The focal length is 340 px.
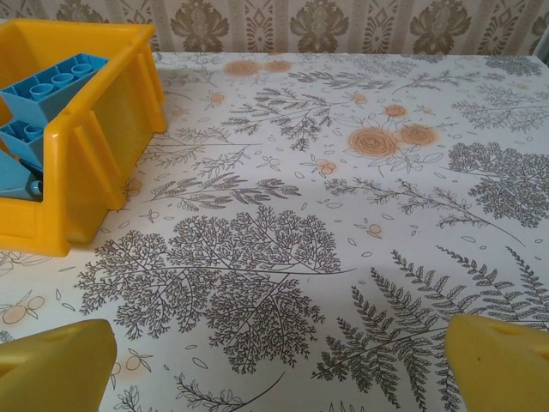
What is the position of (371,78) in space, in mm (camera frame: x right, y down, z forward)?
(101, -135, 353)

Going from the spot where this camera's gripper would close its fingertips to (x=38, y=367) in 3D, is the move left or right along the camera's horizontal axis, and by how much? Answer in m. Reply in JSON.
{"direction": "left", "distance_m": 0.049}

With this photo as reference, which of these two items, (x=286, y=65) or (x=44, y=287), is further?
(x=286, y=65)

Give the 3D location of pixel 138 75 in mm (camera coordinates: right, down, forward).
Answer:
(-100, -94, 240)

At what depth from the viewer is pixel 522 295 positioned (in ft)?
0.61

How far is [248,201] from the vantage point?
23.7 centimetres

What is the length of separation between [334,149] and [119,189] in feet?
0.54

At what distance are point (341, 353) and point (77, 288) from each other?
153mm

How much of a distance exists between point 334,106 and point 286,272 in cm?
18.5

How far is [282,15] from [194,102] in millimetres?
159

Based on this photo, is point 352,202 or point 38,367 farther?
point 352,202

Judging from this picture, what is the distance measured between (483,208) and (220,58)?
0.32 m

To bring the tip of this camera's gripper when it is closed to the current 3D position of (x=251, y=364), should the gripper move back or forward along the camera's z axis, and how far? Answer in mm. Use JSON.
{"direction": "forward", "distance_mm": 71}

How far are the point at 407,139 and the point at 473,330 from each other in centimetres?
22.8

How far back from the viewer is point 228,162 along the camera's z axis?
0.27m

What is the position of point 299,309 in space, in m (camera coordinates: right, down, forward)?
(0.012, 0.057, 0.183)

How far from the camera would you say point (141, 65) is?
0.773 ft

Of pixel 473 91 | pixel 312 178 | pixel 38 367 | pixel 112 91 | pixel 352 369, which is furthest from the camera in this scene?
pixel 473 91

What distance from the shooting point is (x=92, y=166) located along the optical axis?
191mm

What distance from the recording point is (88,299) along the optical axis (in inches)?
7.40

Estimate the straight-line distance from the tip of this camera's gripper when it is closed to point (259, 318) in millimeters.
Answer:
90

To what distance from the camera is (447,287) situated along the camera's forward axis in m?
0.19

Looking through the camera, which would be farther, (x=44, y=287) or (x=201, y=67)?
(x=201, y=67)

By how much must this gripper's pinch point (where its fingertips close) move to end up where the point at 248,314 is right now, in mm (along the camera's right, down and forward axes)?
(-17, 23, 88)

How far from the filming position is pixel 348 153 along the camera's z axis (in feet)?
0.89

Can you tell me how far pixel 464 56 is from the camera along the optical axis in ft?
1.27

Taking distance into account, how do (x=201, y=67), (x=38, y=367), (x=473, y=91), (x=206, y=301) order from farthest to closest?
1. (x=201, y=67)
2. (x=473, y=91)
3. (x=206, y=301)
4. (x=38, y=367)
